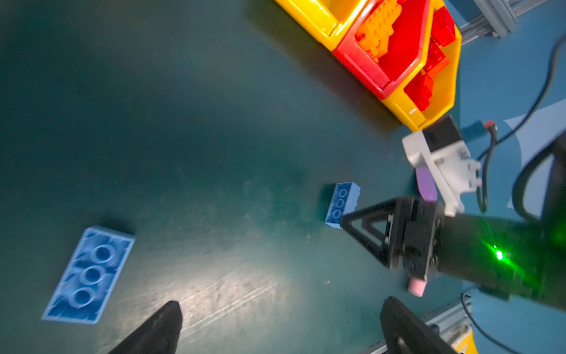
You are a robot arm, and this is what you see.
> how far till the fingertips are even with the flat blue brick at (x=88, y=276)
53 mm
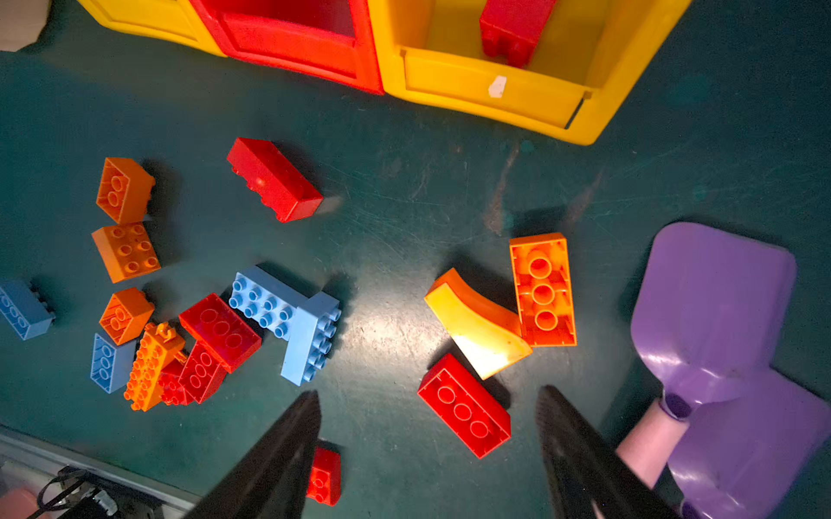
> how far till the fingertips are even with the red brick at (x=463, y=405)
76 mm
